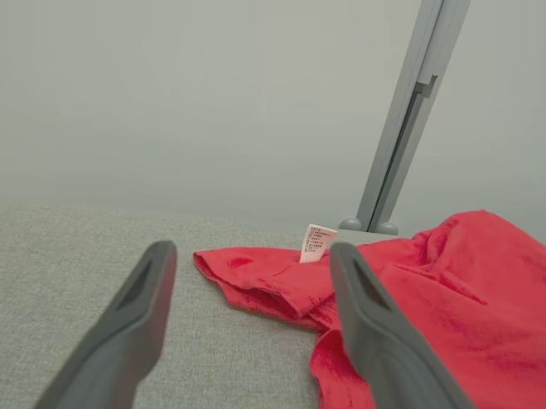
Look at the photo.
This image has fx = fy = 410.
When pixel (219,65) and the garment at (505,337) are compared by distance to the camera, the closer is the garment at (505,337).
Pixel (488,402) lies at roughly 21.1 cm from the camera.
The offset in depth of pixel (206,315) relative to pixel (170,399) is 6.1 cm.
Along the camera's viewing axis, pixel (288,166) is 69.6 cm out.
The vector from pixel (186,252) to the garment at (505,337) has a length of 23.7 cm.
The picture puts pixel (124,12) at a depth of 57.8 cm.
